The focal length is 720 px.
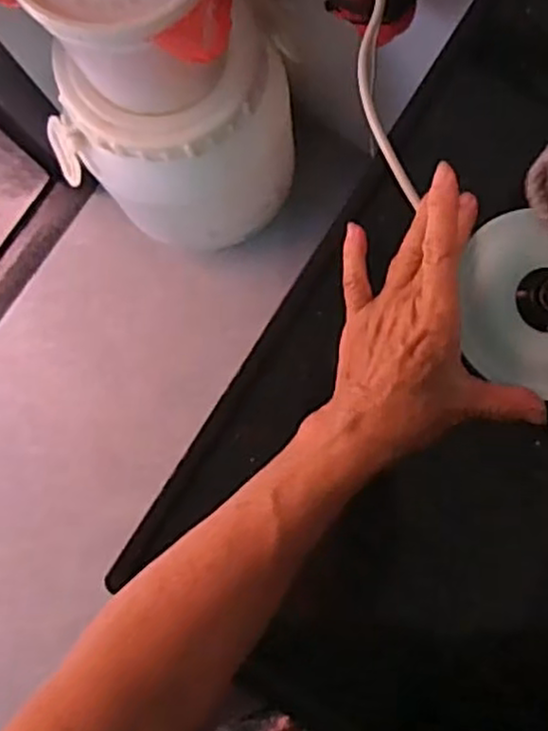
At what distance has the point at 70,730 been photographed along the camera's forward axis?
0.298 m

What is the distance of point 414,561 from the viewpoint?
852mm

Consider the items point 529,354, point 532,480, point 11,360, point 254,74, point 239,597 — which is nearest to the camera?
point 239,597

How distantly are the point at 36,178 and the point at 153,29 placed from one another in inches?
28.75

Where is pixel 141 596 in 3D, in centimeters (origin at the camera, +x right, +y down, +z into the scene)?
(-5.7, 10.0, 33.0)

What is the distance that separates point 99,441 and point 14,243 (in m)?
0.386

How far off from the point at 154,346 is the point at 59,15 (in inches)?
30.23

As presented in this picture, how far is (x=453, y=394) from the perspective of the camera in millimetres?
381

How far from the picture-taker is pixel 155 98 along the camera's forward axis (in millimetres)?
798

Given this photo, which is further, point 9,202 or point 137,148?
point 9,202

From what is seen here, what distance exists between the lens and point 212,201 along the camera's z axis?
101.5 cm

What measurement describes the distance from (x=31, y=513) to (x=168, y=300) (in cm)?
43.0

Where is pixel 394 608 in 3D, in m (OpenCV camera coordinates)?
(0.140, 0.276, 0.845)

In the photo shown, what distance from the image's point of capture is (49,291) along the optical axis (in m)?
1.249

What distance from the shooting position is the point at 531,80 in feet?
2.077

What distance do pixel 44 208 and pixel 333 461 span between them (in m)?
1.125

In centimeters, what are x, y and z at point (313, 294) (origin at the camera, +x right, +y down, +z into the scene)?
(2.5, -4.4, 43.3)

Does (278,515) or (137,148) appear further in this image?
(137,148)

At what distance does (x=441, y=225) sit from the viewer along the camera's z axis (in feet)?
1.220

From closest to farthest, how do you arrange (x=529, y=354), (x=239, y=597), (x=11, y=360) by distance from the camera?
1. (x=239, y=597)
2. (x=529, y=354)
3. (x=11, y=360)

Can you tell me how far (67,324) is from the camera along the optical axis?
126.9 centimetres

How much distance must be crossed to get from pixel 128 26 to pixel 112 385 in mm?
783

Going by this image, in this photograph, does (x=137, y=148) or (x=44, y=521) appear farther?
(x=44, y=521)
